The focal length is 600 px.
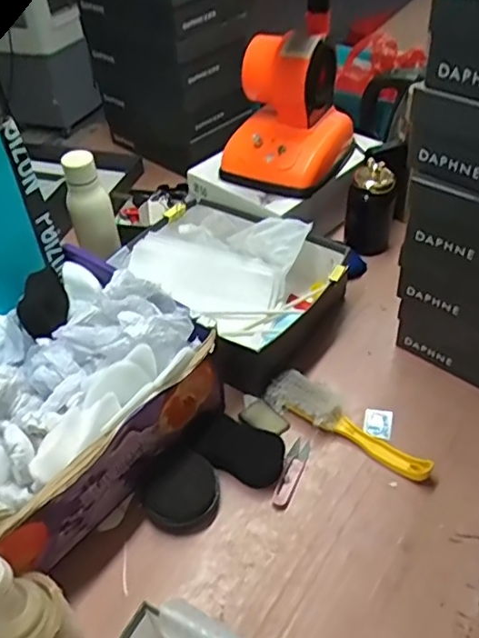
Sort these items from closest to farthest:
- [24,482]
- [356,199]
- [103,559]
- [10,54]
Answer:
[24,482] → [103,559] → [356,199] → [10,54]

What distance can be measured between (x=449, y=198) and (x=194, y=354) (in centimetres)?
33.9

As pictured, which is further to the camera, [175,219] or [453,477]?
[175,219]

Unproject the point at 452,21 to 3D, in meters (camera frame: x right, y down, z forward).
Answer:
(0.187, -0.261, 0.527)

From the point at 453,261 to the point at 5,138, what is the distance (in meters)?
0.548

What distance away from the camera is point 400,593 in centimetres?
63.0

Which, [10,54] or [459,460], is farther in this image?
[10,54]

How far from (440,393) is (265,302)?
0.284 meters

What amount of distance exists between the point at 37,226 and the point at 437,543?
629 millimetres

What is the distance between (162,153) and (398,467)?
80.1 cm

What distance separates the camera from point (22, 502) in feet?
1.936

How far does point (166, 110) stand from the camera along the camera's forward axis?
1130 mm

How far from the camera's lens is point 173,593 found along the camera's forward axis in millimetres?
646

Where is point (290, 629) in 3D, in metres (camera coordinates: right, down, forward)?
(0.053, 0.322, 0.616)

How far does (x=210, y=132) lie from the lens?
115.1 centimetres

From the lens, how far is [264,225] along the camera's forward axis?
906mm

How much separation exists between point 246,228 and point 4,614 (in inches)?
23.58

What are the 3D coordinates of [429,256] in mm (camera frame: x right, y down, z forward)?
(230, -75, 723)

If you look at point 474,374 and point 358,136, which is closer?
point 474,374

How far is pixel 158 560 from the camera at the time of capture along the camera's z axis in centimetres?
67.2

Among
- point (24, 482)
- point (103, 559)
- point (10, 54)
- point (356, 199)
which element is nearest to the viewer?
point (24, 482)

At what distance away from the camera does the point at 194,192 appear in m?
1.048

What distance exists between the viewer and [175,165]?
3.964 ft
